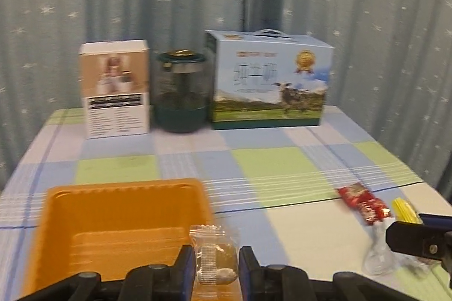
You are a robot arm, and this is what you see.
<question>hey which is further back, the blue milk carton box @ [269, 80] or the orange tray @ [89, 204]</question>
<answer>The blue milk carton box, it's more distant.</answer>
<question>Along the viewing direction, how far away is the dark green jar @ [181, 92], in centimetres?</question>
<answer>63.2cm.</answer>
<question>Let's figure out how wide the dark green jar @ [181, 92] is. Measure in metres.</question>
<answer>The dark green jar @ [181, 92]: about 0.099m.</answer>
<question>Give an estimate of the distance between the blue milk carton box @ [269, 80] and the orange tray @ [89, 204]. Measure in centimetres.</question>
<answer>Approximately 45.8cm.</answer>
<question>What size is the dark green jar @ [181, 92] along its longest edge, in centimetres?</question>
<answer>My estimate is 17.4cm.</answer>
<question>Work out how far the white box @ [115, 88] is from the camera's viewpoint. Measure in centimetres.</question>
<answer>59.4cm from the camera.</answer>
